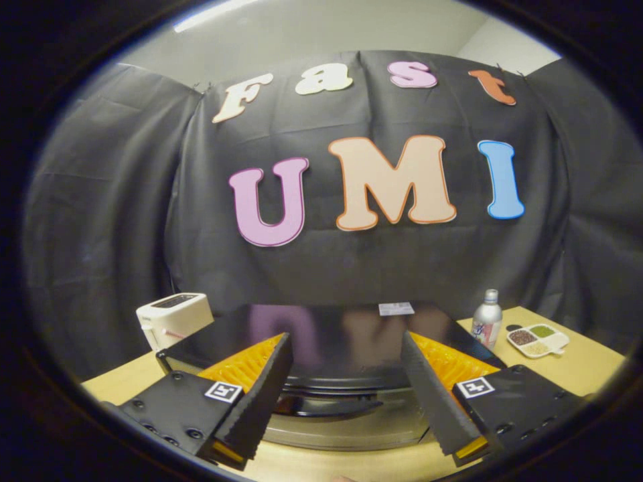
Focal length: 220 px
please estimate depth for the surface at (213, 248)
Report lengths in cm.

76.8 cm

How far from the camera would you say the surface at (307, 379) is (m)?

0.149 m

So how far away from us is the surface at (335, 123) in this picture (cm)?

62.3 cm

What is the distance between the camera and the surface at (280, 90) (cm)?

69.1 cm

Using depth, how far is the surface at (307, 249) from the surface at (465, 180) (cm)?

54.3 cm

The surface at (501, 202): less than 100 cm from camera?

Yes

